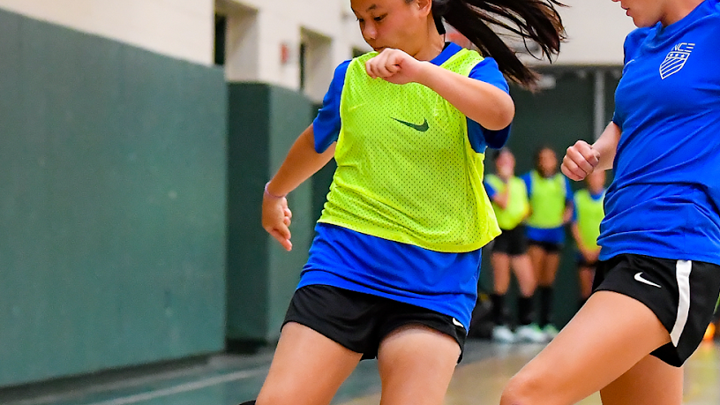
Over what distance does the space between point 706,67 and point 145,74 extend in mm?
15810

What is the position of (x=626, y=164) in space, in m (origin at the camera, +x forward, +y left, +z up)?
(7.21, -0.63, 0.09)

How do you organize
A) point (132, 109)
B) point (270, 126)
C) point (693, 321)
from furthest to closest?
point (270, 126), point (132, 109), point (693, 321)

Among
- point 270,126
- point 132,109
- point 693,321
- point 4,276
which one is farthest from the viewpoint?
point 270,126

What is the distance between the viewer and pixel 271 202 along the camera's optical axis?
861 centimetres

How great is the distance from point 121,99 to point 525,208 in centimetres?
1258

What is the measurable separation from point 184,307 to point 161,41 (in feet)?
6.92

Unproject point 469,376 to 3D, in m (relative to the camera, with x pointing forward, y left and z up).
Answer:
(23.82, -0.86, -1.36)

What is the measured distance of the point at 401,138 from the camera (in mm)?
7806

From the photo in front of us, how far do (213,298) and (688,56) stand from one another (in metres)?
18.5

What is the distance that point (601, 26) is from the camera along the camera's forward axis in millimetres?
36512

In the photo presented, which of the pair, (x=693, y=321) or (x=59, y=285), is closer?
(x=693, y=321)

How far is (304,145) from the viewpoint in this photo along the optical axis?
8.28 meters

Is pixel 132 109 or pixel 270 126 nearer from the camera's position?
pixel 132 109

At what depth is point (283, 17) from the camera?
1173 inches

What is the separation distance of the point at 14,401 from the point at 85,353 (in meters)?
1.39

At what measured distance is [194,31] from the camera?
25.5m

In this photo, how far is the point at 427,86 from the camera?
280 inches

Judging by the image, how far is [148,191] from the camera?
22891 mm

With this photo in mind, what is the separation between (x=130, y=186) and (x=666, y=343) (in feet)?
51.3

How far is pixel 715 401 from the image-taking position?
20167 mm

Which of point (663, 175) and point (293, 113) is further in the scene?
point (293, 113)

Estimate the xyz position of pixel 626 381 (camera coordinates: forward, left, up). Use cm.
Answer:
(714, -62, -42)
